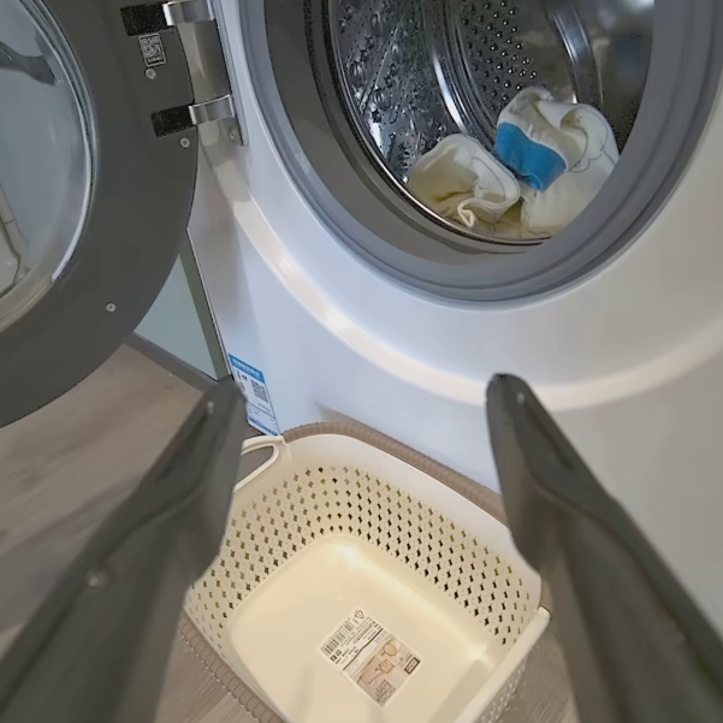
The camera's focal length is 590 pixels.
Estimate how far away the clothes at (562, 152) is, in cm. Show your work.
True size ~ 9.3 cm
Edge pixels: (515, 170), (614, 134)
Size in the image = sqrt((614 - 515)**2 + (170 - 134)**2) = 105 px
Depth = focal length * true size / size in the image = 590 * 9.3 / 105 = 52.3 cm
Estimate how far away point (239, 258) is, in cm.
56.1
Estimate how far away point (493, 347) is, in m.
0.422
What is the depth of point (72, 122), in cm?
41.3
